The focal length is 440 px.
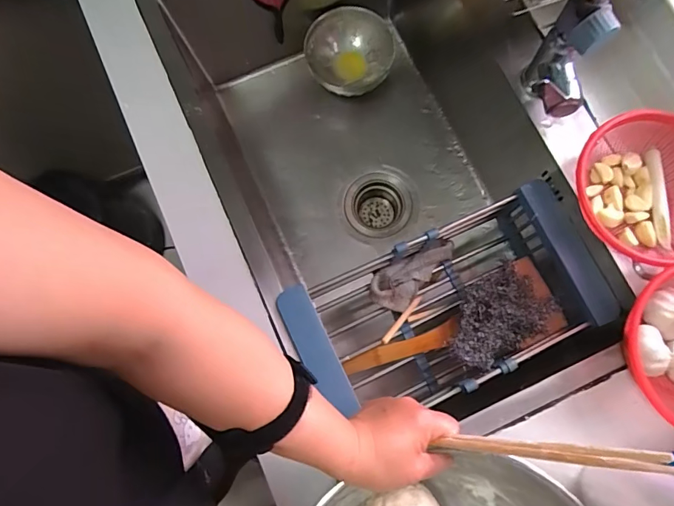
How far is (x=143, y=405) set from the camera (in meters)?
0.36

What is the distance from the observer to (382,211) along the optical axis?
76.4 centimetres

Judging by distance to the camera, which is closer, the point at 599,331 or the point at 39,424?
the point at 39,424

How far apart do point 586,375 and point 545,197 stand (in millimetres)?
216

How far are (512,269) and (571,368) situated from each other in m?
0.13

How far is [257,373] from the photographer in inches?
11.31

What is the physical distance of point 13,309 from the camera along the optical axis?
18.7 cm

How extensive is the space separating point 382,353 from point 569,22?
41.4cm

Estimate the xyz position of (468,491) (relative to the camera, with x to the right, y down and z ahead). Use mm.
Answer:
(135, 245, 435)

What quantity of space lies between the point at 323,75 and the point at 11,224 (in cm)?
61.4

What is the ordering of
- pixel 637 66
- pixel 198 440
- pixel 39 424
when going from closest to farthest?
pixel 39 424 → pixel 198 440 → pixel 637 66

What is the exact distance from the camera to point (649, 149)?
0.49m

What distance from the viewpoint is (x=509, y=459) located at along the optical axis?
37.5 centimetres

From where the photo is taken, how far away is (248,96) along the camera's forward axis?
29.75 inches

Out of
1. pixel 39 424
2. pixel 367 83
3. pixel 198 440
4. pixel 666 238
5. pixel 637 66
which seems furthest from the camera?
pixel 367 83

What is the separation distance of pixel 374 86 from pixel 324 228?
24.1 cm

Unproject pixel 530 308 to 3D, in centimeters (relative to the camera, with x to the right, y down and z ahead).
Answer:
(23.6, 6.8, 52.2)

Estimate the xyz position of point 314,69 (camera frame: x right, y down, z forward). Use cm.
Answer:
(-3.6, -30.0, 73.5)

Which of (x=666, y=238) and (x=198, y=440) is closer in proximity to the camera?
(x=198, y=440)

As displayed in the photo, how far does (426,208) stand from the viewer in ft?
2.31

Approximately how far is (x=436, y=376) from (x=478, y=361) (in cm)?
7.0

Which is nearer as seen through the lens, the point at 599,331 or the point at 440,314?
the point at 599,331

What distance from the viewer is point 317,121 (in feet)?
2.39
